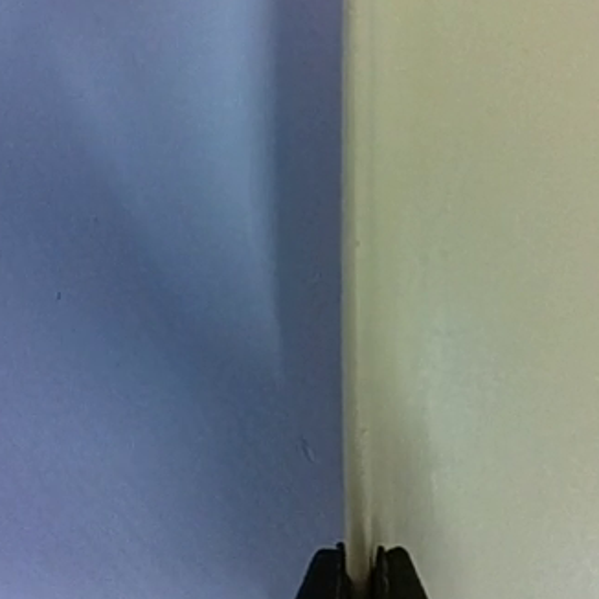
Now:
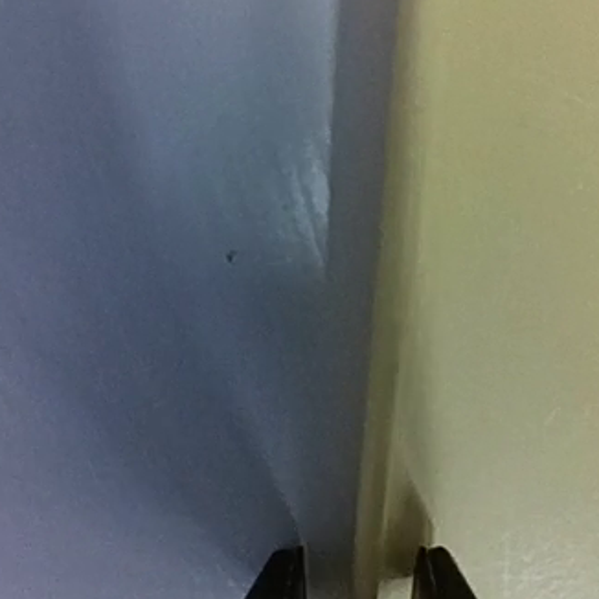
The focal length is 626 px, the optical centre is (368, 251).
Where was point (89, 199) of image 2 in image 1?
out of view
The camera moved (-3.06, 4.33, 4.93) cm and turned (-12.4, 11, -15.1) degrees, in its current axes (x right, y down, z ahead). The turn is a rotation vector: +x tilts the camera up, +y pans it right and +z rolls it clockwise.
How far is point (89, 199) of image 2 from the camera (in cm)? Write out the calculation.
In image 1: out of view, so can't triangulate
Depth: about 7.0 cm
